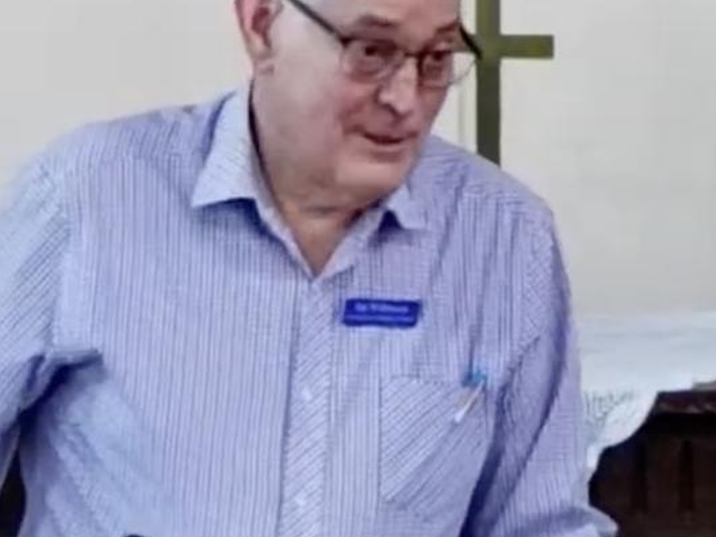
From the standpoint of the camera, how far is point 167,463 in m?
4.41

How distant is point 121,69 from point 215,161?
287cm

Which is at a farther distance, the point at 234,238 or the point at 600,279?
the point at 600,279

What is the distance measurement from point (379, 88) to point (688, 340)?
7.87ft

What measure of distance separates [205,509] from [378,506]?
0.14 meters

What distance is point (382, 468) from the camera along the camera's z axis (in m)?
4.44

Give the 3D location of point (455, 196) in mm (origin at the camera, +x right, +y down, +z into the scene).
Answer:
(84, -62, 4646)

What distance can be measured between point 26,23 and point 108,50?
121 millimetres

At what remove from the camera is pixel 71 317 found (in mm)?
4454

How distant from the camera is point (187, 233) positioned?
453cm

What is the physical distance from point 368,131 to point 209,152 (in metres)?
0.34

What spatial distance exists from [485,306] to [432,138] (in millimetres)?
194

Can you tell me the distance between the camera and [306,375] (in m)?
4.45

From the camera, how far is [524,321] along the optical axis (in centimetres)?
458

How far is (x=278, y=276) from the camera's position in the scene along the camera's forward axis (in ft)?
14.8

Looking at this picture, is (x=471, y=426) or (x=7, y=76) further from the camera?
(x=7, y=76)

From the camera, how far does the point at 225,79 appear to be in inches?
290

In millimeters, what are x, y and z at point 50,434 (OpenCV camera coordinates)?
(-259, 140, 4516)

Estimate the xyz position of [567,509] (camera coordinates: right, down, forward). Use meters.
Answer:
(0.18, 0.20, 4.48)

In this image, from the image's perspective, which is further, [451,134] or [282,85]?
[451,134]

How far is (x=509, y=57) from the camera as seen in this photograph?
668cm
